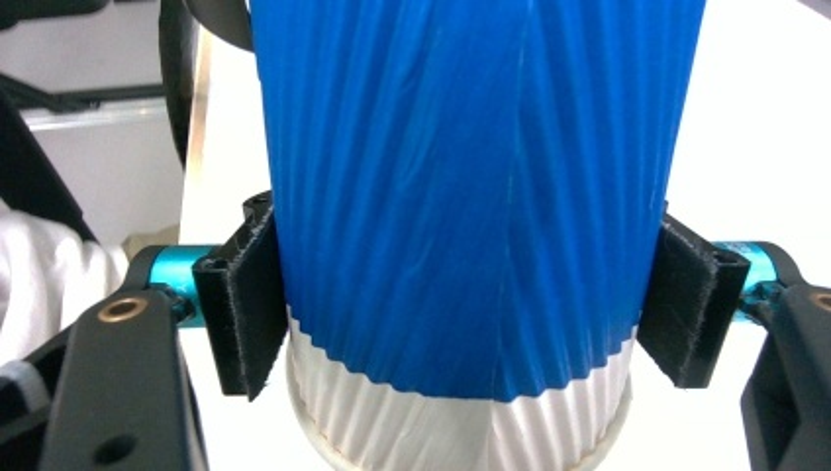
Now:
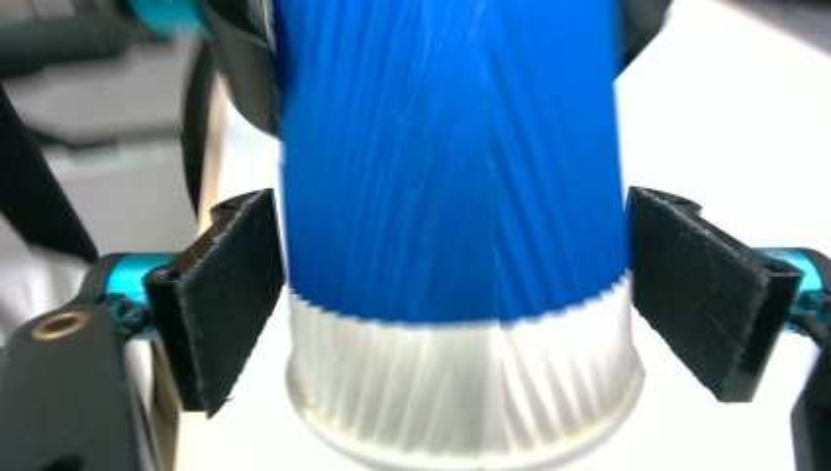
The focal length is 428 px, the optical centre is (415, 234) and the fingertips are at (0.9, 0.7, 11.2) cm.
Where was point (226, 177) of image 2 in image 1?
[210, 124]
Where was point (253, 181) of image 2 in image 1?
[239, 133]
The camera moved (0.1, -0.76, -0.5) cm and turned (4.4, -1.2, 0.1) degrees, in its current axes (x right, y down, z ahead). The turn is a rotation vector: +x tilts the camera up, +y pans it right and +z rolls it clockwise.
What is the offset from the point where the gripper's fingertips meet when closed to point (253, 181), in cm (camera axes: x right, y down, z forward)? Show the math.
Same point in image 1: (239, 133)
Lens distortion: small
Without the rotation = (239, 133) rotated by (-4.4, 1.2, -0.1) degrees = (252, 168)
Disparity in y = 168 - 181 = -13 px
Pixels from centre = 168 - 234 = -66 px
Depth = (focal length * move down - pixels from centre * move ahead) / disparity = (428 * (-0.76) - (-66) * (-0.5)) / (-13) = (-325.28 - 33) / (-13) = -358.28 / (-13) = 27.6 cm
Right of the camera = (x - centre x) * depth / focal length = (253 - 415) * 27.6 / 428 = -10.4 cm
Down from the camera = (y - centre y) * depth / focal length = (181 - 234) * 27.6 / 428 = -3.4 cm
Offset = (right, down, depth) - fingertips = (-10.4, -3.4, 27.6) - (0.9, 0.7, 11.2) = (-11.3, -4.1, 16.4) cm
Between the fingers? no
